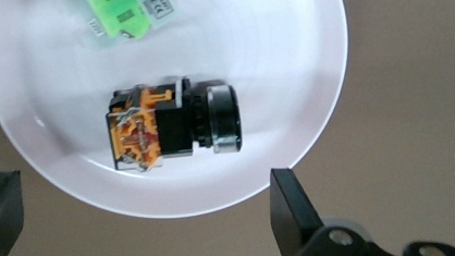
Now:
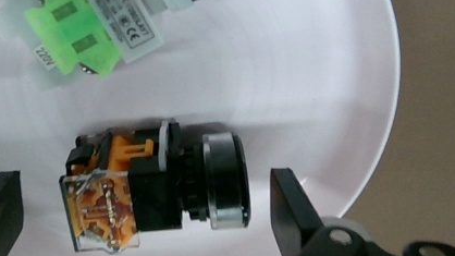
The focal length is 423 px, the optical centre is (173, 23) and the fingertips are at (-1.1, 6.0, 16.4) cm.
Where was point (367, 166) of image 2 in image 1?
[327, 110]
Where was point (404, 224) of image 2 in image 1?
[355, 154]
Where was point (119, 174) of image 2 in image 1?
[148, 111]
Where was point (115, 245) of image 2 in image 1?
[145, 166]
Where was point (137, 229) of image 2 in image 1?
[161, 152]
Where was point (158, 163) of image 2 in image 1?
[176, 103]
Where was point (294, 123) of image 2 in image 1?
[274, 80]
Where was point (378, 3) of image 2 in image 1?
out of view
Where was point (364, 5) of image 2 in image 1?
out of view
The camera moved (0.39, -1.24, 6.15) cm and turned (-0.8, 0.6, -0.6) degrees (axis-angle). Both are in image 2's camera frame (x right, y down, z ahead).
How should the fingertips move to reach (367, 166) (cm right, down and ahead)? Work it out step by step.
In image 1: (327, 110)
Lens distortion: small
Without the rotation = (327, 110) rotated by (0.8, -0.6, 0.6) degrees = (321, 105)
Parallax in y = 105 - 166 = -61 px
Pixels from centre = 105 - 23 = 82 px
Depth = (focal length * move down - pixels from centre * move ahead) / parallax = (423 * (-1.24) - 82 * 6.15) / (-61) = (-524.52 - 504.3) / (-61) = -1028.82 / (-61) = 16.9 cm
Right of the camera = (x - centre x) * depth / focal length = (367 - 173) * 16.9 / 423 = 7.8 cm
Down from the camera = (y - centre y) * depth / focal length = (166 - 23) * 16.9 / 423 = 5.7 cm
Offset = (right, down, depth) - fingertips = (7.8, 5.7, 16.9) - (-1.1, 6.0, 16.4) = (8.9, -0.3, 0.5) cm
If I closed now, would that point be between the fingertips? no
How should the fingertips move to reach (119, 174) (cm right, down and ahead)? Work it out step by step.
In image 1: (148, 111)
Lens distortion: small
Without the rotation = (148, 111) rotated by (0.8, -0.6, 0.6) degrees = (143, 105)
Parallax in y = 105 - 174 = -69 px
Pixels from centre = 105 - 23 = 82 px
Depth = (focal length * move down - pixels from centre * move ahead) / parallax = (423 * (-1.24) - 82 * 6.15) / (-69) = (-524.52 - 504.3) / (-69) = -1028.82 / (-69) = 14.9 cm
Right of the camera = (x - centre x) * depth / focal length = (119 - 173) * 14.9 / 423 = -1.9 cm
Down from the camera = (y - centre y) * depth / focal length = (174 - 23) * 14.9 / 423 = 5.3 cm
Offset = (right, down, depth) - fingertips = (-1.9, 5.3, 14.9) - (-1.1, 6.0, 16.4) = (-0.8, -0.7, -1.5) cm
If I closed now, would that point be between the fingertips? yes
